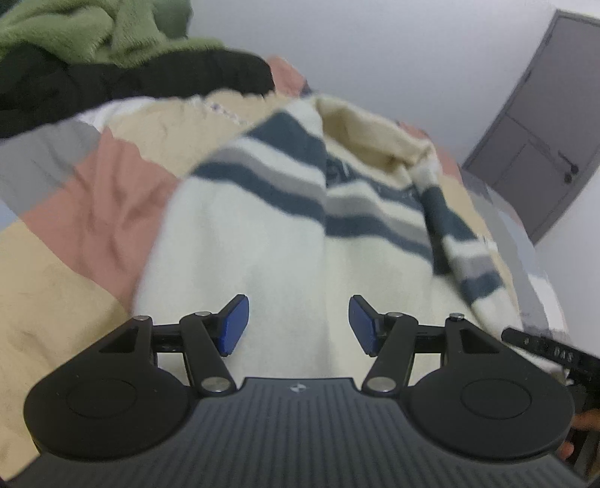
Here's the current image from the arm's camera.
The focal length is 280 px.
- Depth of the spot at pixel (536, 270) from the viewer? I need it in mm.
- 603 mm
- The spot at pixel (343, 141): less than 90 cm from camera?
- Yep
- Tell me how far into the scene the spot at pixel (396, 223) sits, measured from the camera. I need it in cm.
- 36.0 cm
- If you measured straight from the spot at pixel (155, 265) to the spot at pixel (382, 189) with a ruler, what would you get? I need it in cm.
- 32.6 cm
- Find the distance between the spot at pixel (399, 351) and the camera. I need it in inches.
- 3.0 in
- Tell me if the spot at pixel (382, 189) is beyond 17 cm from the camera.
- Yep
